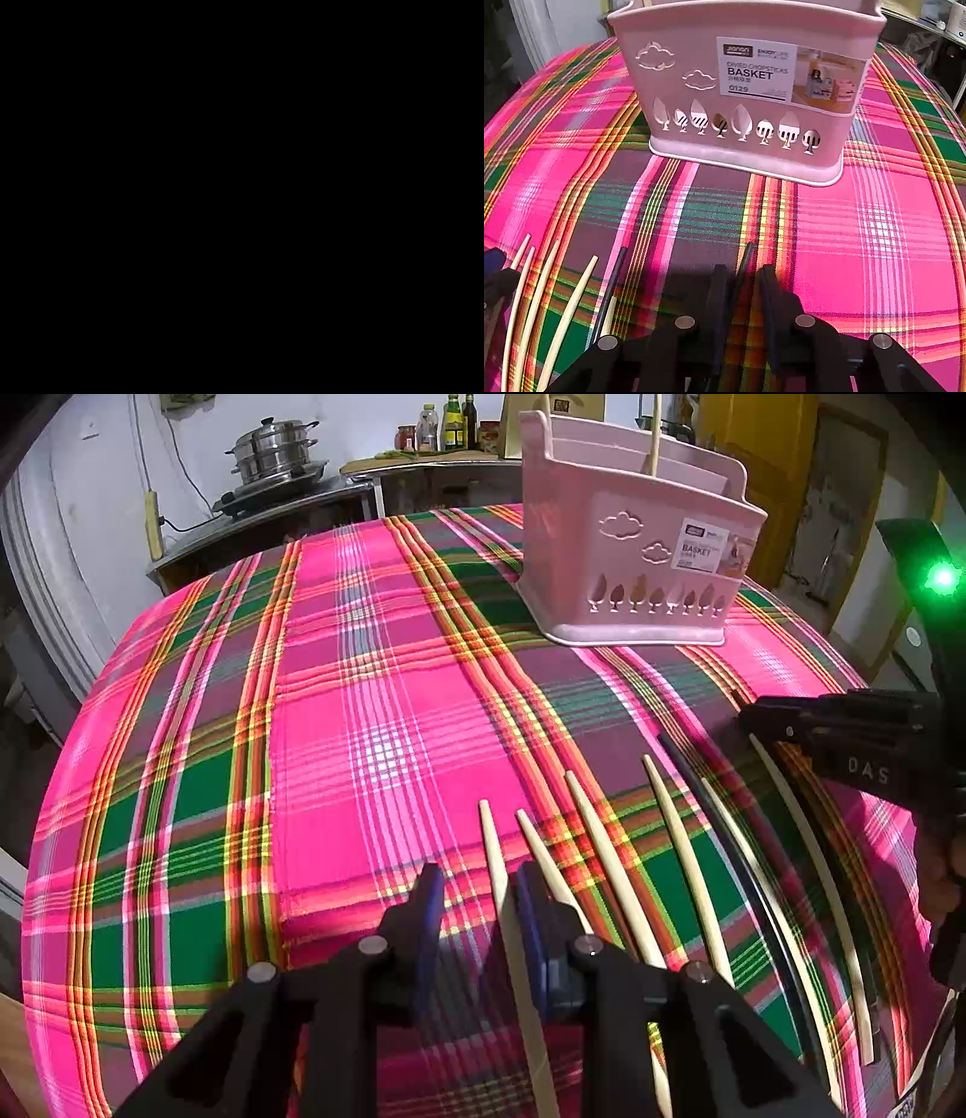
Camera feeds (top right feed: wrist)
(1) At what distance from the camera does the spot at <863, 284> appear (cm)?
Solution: around 11.4 centimeters
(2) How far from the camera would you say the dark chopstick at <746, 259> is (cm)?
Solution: around 13.0 centimeters
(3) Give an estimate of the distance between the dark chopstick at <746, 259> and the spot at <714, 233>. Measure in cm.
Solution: around 2.4 centimeters
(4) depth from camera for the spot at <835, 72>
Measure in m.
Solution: around 0.097 meters
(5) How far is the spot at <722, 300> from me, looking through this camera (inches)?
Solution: around 3.4 inches
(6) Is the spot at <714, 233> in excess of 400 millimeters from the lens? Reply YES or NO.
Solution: NO
